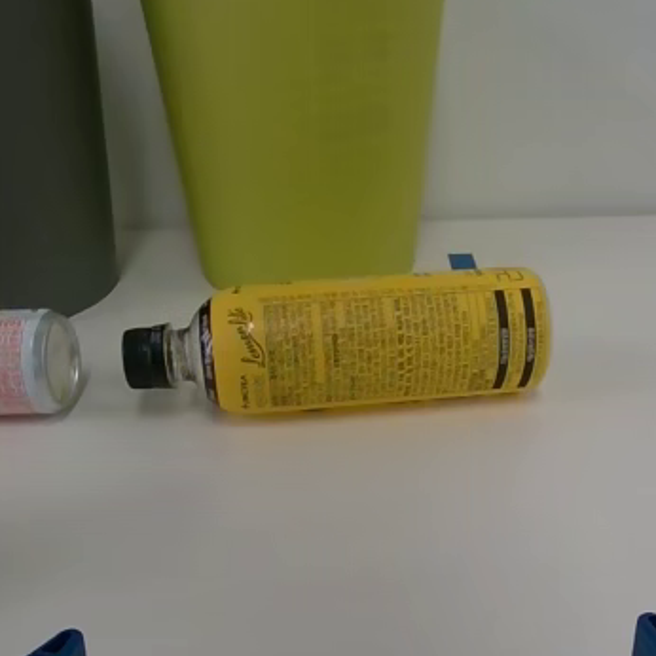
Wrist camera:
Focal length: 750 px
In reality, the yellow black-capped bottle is 6.3 cm wide.
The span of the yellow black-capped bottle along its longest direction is 20.3 cm.
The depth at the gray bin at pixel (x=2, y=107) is 39.6 cm.
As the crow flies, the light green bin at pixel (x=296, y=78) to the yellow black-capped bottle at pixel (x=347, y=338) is 16.8 cm.
